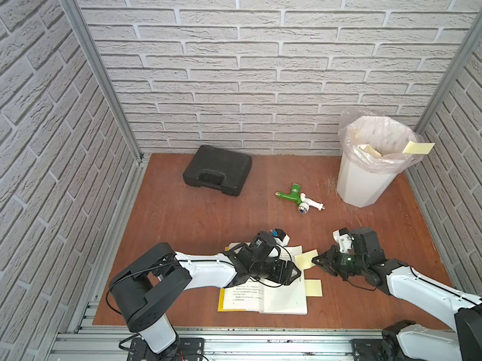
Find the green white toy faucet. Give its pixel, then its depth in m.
(304, 203), 1.044 m
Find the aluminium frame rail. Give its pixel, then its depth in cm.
(229, 352), 76.8 cm
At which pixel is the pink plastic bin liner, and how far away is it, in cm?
(368, 149), 84.3 cm
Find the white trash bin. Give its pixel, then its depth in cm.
(362, 187), 95.5 cm
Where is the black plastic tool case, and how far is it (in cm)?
(227, 171), 108.9 cm
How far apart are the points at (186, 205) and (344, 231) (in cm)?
58.6
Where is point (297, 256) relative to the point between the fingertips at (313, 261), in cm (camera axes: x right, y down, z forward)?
-4.5, -0.7, 2.8
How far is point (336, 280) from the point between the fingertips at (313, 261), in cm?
10.2
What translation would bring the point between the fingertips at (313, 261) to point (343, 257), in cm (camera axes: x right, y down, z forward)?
6.5, -3.7, -9.7
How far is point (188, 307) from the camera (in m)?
0.83
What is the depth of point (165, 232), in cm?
99.3
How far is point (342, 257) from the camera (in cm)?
77.7
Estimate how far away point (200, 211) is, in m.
1.05
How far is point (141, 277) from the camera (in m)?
0.49
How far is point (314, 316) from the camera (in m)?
0.82
